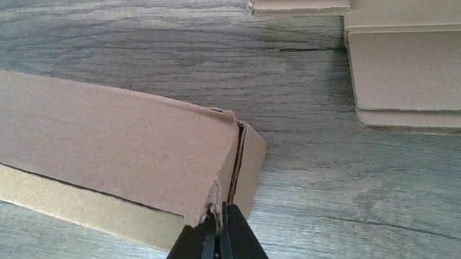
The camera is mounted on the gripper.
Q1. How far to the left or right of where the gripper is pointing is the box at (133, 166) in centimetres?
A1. left: 2.6

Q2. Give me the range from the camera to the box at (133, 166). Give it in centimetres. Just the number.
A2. 9.6

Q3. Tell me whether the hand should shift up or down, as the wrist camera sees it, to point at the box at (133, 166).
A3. up

